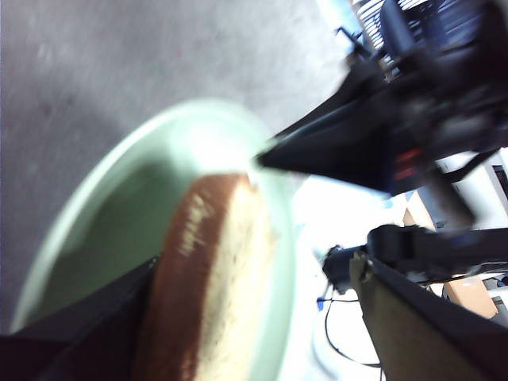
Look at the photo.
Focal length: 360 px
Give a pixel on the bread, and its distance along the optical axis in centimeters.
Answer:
(223, 271), 9.9 centimetres
